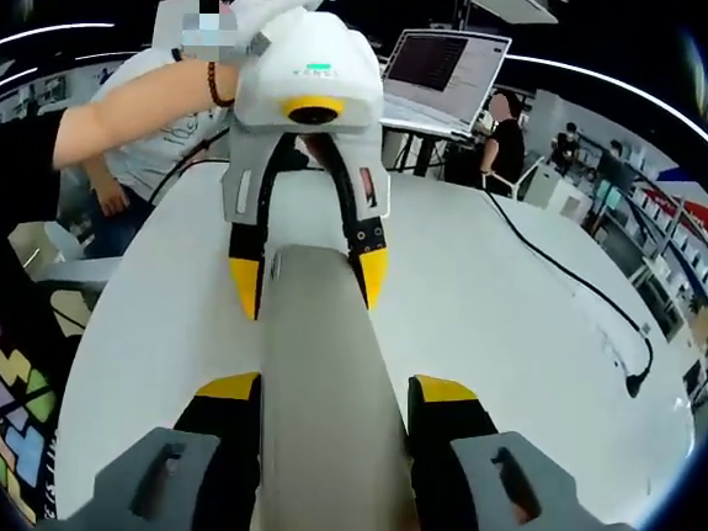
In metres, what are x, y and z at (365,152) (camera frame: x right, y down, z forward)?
(0.008, -0.073, 0.156)

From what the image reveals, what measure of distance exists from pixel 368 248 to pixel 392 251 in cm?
11.0

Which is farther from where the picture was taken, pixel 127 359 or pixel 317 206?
pixel 317 206

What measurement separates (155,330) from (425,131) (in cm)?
43.6

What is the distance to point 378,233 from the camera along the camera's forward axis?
174 millimetres

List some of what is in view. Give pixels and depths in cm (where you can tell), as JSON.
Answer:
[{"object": "black cable", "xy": [578, 281]}, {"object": "person", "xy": [507, 138]}, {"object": "laptop", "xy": [440, 70], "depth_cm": 43.0}]

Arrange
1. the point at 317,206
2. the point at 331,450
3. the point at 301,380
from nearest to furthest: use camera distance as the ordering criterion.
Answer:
the point at 331,450 < the point at 301,380 < the point at 317,206

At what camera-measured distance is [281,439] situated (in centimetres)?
6.8

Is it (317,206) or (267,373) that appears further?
(317,206)

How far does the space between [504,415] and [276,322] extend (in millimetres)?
180

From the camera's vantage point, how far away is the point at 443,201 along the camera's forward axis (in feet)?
1.423

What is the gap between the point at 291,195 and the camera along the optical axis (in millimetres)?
332

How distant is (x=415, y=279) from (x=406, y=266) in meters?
0.019

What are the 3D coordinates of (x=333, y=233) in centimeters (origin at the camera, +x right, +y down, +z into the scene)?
(-2.3, -3.5, 28.1)

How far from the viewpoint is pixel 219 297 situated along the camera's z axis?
184mm

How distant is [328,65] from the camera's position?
0.079m

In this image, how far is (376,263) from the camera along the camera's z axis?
0.179 metres

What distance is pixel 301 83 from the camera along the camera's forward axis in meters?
0.081
